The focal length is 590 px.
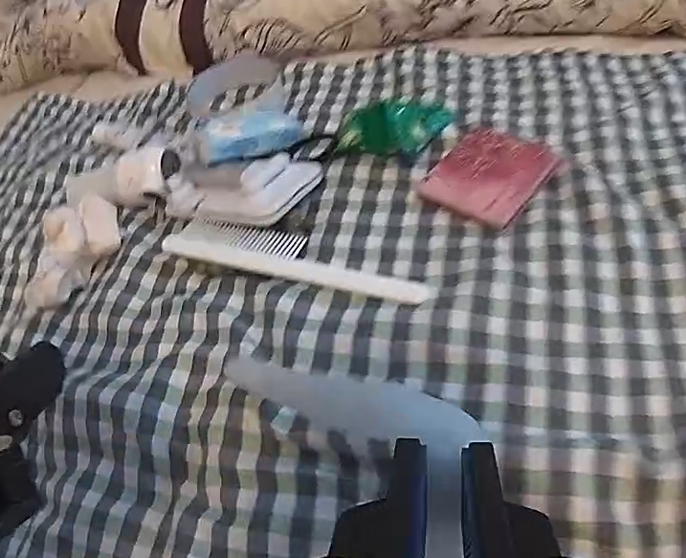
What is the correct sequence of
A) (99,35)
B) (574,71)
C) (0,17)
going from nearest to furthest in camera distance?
1. (574,71)
2. (99,35)
3. (0,17)

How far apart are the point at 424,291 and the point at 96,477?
201 millimetres

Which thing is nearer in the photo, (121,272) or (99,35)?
(121,272)

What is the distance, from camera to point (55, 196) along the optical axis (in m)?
0.466

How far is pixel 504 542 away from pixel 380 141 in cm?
32.9

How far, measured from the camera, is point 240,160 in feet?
1.338

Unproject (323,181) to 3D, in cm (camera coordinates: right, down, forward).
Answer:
(-1.4, -6.5, 39.3)

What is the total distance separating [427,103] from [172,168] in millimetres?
192

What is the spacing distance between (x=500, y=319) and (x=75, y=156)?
398 mm

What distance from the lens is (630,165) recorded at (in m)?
0.333

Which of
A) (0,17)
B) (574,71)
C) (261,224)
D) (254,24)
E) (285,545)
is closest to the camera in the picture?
(285,545)

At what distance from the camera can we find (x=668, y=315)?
26.0cm

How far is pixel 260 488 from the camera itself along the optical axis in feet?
0.836

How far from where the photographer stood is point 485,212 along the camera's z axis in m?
0.331

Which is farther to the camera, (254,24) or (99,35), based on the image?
(99,35)

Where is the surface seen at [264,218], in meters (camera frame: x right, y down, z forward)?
(-0.048, -0.036, 0.357)

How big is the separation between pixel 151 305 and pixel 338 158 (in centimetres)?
15.8

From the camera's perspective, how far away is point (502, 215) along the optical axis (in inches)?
12.86

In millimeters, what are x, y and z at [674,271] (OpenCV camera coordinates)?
(172, -5, 274)

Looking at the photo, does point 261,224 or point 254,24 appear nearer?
point 261,224

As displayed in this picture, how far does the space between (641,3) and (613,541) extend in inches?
16.50

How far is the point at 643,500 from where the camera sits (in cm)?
20.2

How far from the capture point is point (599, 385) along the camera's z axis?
24.6 cm
